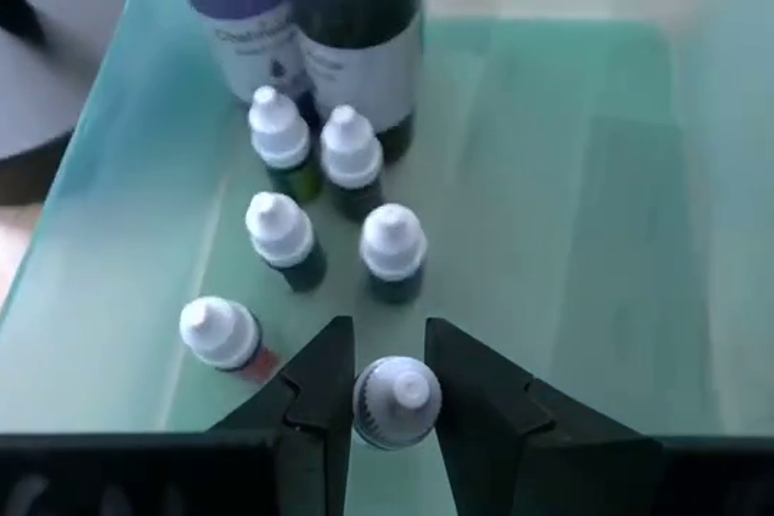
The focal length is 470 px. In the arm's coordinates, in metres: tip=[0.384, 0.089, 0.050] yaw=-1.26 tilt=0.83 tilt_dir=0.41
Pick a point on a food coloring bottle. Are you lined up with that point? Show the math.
Food coloring bottle: pixel (394, 404)
Going straight down, the gripper lands at: (402, 383)
Offset right in the picture ≈ 0.000 m
Offset up in the picture ≈ -0.018 m
Picture right, in the arm's axes = (cos(yaw), sin(yaw)) = (cos(-1.26), sin(-1.26)) = (0.306, -0.952)
Picture up, in the arm's axes = (-sin(yaw), cos(yaw)) = (0.952, 0.306)
Move = offset right * picture right + offset up * picture up = 0.000 * (0.306, -0.952) + (-0.018) * (0.952, 0.306) = (-0.017, -0.006) m
New position = tip + move = (0.384, 0.089) + (-0.017, -0.006) = (0.367, 0.083) m
Distance to move = sqrt((-0.017)^2 + (-0.006)^2) = 0.018 m
Lined up (within 0.02 m)? 0.018 < 0.02, so yes
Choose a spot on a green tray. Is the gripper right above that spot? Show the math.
Green tray: pixel (568, 215)
Going straight down, the gripper lands at: (402, 383)
Offset right in the picture ≈ 0.060 m
Offset up in the picture ≈ 0.055 m
Picture right, in the arm's axes = (cos(yaw), sin(yaw)) = (cos(-1.26), sin(-1.26)) = (0.306, -0.952)
Picture up, in the arm's axes = (-sin(yaw), cos(yaw)) = (0.952, 0.306)
Move = offset right * picture right + offset up * picture up = 0.060 * (0.306, -0.952) + 0.055 * (0.952, 0.306) = (0.071, -0.040) m
New position = tip + move = (0.384, 0.089) + (0.071, -0.040) = (0.455, 0.049) m
Distance to move = sqrt(0.071^2 + (-0.040)^2) = 0.081 m
Lined up (within 0.02 m)? 0.081 >= 0.02, so no
